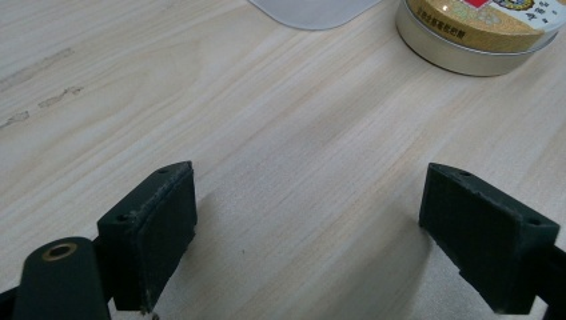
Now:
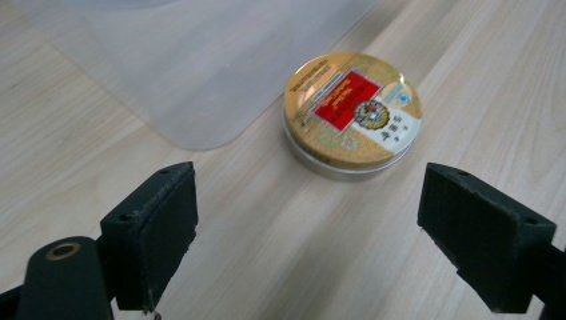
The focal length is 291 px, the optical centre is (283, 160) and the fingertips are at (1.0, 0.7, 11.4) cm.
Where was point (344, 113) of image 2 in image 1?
out of view
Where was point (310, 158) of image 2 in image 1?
[436, 35]
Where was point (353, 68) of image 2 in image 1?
out of view
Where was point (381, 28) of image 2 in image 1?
out of view
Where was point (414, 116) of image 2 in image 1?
[561, 3]
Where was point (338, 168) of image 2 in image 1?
[470, 48]
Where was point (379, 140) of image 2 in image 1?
[524, 19]
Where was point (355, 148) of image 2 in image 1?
[496, 23]
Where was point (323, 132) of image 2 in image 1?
[458, 7]
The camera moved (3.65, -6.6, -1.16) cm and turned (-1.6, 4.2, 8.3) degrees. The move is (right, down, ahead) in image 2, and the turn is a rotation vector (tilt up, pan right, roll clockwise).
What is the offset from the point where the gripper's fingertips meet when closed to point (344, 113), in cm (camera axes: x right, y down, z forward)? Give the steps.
Match in image 1: out of view, so can't triangulate
Depth by eye ≈ 14.3 cm
Right of the camera = (x - centre x) * depth / focal length = (344 - 283) * 14.3 / 291 = 3.0 cm
Down from the camera = (y - centre y) * depth / focal length = (113 - 160) * 14.3 / 291 = -2.3 cm
Offset = (right, down, depth) - fingertips = (3.0, -2.3, 14.3) - (1.0, 0.7, 11.4) = (2.0, -3.0, 2.9) cm
If I closed now, would that point be between the fingertips? no
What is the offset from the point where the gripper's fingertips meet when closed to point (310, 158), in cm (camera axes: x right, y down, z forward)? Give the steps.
Match in image 1: (436, 35)
Lens distortion: small
Without the rotation = (436, 35) rotated by (1.6, -4.2, -8.3) degrees = (392, 11)
Parallax in y = 11 - 158 = -147 px
Pixels from centre = 11 - 160 = -149 px
Depth = (focal length * move down - pixels from centre * move ahead) / parallax = (291 * (-6.6) - (-149) * (-1.16)) / (-147) = (-1920.6 - 172.84) / (-147) = -2093.44 / (-147) = 14.2 cm
Right of the camera = (x - centre x) * depth / focal length = (310 - 283) * 14.2 / 291 = 1.3 cm
Down from the camera = (y - centre y) * depth / focal length = (158 - 160) * 14.2 / 291 = -0.1 cm
Offset = (right, down, depth) - fingertips = (1.3, -0.1, 14.2) - (1.0, 0.7, 11.4) = (0.3, -0.8, 2.8) cm
If I closed now, would that point be between the fingertips? no
